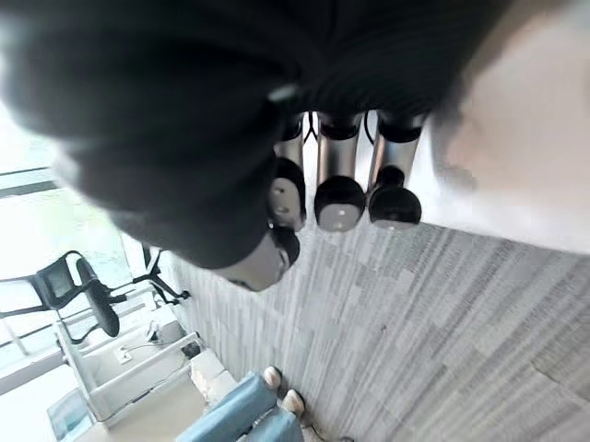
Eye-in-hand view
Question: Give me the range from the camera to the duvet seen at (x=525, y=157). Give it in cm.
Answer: ~12.1 centimetres

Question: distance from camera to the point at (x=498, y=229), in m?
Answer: ~0.143 metres

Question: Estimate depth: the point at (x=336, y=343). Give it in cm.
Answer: ~97.4 centimetres

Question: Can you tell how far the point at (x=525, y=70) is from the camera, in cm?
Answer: ~10.9 centimetres

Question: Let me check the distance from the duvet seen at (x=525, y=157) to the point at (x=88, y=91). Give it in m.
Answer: ~0.156 metres

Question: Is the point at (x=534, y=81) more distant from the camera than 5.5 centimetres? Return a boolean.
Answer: true

